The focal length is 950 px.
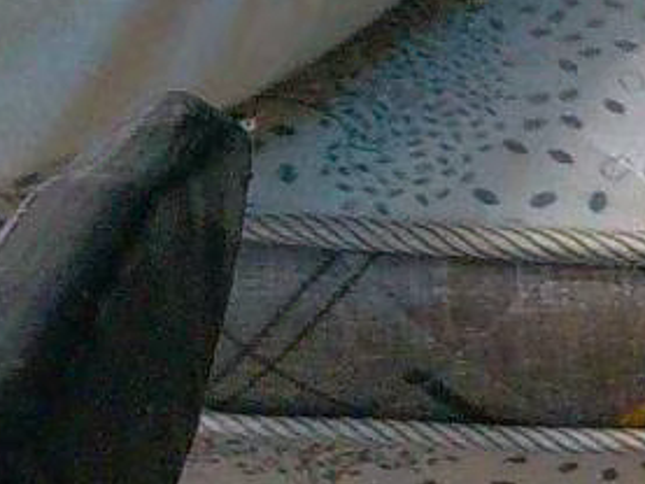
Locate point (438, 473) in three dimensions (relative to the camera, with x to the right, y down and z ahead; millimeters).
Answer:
(39, 76, 327)

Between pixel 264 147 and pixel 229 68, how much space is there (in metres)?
0.067

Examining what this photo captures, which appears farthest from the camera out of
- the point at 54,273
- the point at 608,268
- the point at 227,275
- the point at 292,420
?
the point at 292,420

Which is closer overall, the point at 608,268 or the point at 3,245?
the point at 3,245

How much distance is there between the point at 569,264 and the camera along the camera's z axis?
272 millimetres

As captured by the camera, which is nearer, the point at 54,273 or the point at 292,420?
the point at 54,273

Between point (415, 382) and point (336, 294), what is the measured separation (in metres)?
0.038

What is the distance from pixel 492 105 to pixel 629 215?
6.4 centimetres

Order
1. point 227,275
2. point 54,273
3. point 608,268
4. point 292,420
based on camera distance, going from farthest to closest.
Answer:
point 292,420
point 608,268
point 227,275
point 54,273

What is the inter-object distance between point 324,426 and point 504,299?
0.076 meters

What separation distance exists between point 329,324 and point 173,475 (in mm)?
204

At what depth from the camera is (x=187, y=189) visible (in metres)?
0.085

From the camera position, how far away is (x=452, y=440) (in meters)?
0.305

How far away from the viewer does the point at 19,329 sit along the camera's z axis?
0.067 metres

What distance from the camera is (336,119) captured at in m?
0.317

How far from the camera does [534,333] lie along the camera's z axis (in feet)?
0.914

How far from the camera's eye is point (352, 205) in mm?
292

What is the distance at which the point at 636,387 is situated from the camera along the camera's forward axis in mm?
281

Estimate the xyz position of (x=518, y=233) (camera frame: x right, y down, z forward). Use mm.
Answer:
(56, -2, 274)

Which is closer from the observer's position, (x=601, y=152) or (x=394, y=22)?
(x=601, y=152)

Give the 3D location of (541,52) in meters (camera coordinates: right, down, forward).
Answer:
(0.077, -0.067, 0.329)

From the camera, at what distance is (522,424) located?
0.986 feet
